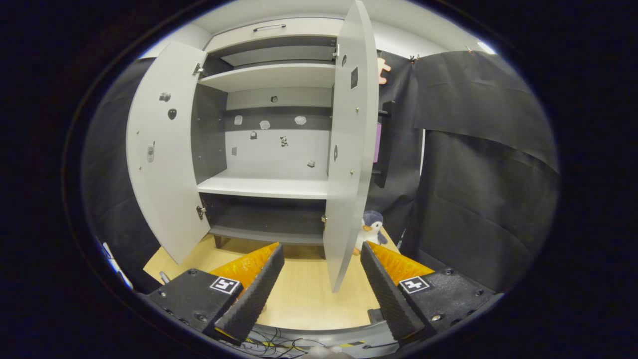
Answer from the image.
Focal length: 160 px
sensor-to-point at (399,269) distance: 88 millimetres
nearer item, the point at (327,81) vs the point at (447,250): the point at (327,81)
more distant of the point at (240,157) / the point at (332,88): the point at (240,157)
